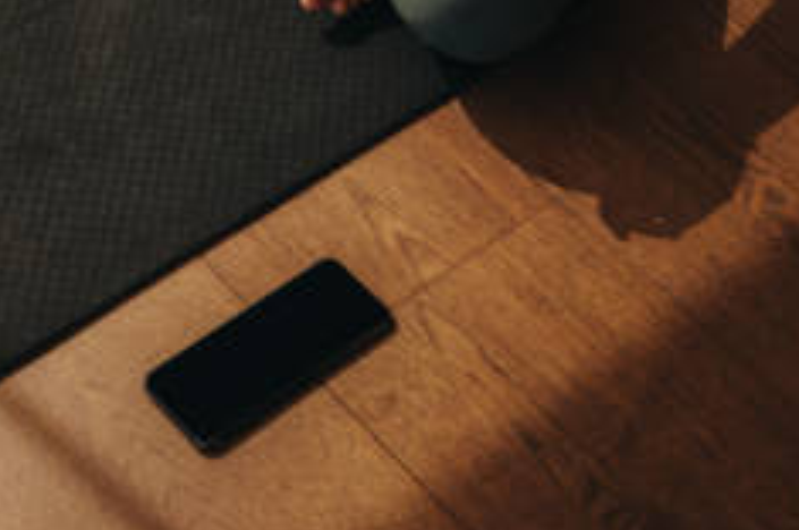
<question>Estimate, in the real 3D scene, the distance from the smartphone at <266, 355> to the spot at <555, 191>.
(1) 20cm
(2) 9cm
(3) 14cm
(4) 7cm</question>
<answer>1</answer>
<question>Distance of the spot at <137, 412> relative to the spot at <708, 191>?
(1) 376cm
(2) 172cm
(3) 36cm
(4) 78cm</question>
<answer>3</answer>
<question>Say whether the smartphone at <266, 355> is located less than 200cm from the camera that shot this.
(1) Yes
(2) No</question>
<answer>1</answer>
<question>Find the depth of the spot at <549, 372>.
(1) 129cm
(2) 63cm</question>
<answer>1</answer>
